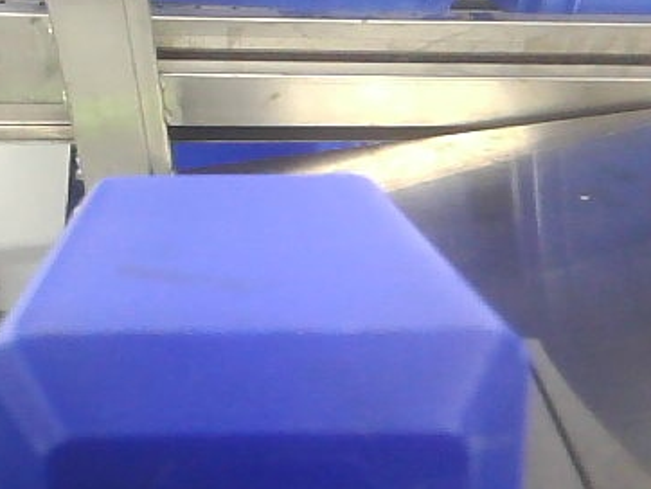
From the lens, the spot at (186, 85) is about 60.0 centimetres away.
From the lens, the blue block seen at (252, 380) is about 7.1 centimetres away.
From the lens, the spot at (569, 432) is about 9.6 centimetres away.
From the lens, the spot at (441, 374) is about 7.1 centimetres away.
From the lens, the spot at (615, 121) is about 67.8 centimetres away.
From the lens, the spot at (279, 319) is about 7.5 centimetres away.
